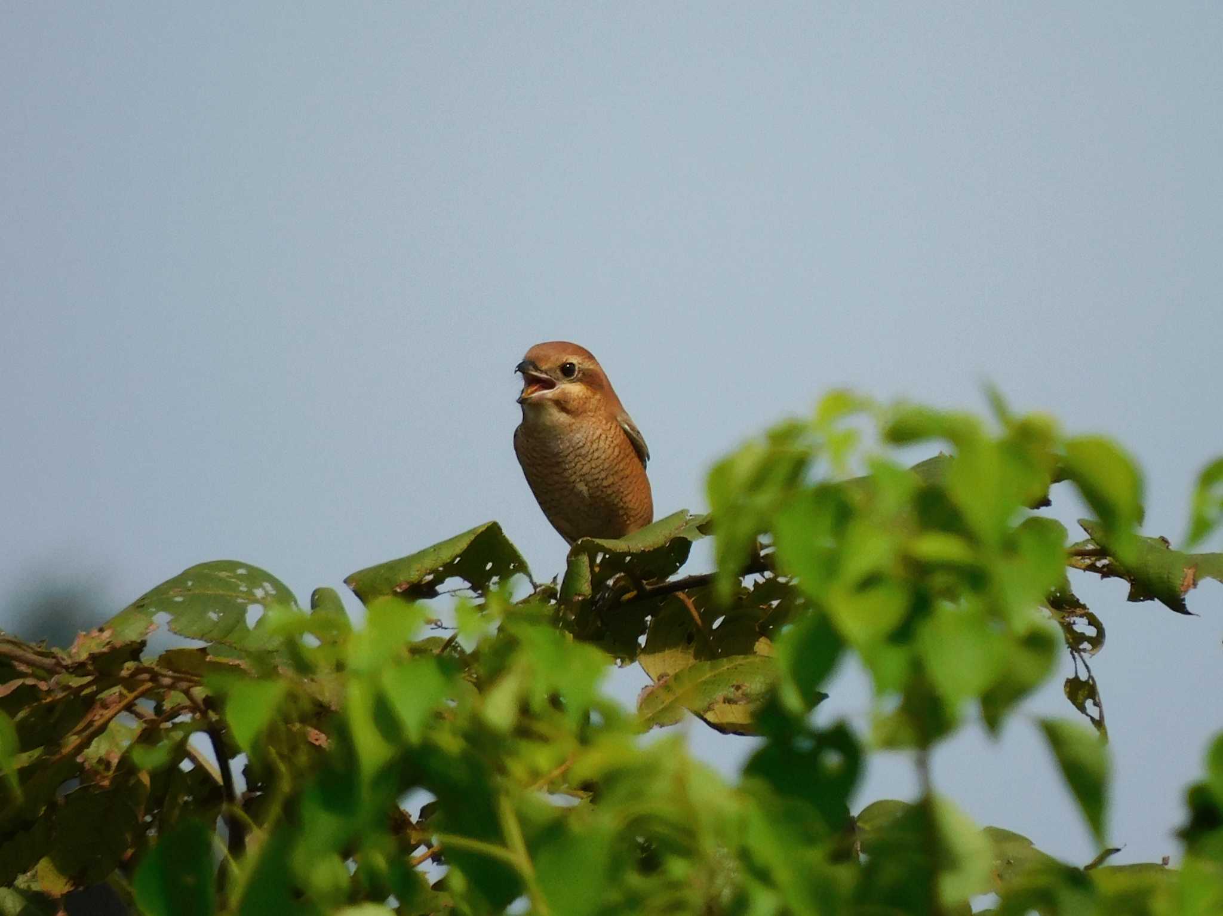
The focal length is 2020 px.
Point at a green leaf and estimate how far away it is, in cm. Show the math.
Location: (208, 604)
Edges: (105, 624), (294, 597)
Apparent size = sqrt((294 - 105)^2 + (624 - 597)^2) = 191 px
Actual size ≈ 7.6 cm
Depth = focal length * actual size / apparent size = 2020 * 7.6 / 191 = 80.4 cm
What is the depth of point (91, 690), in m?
0.766
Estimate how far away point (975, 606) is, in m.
0.557
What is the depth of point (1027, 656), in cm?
56.3
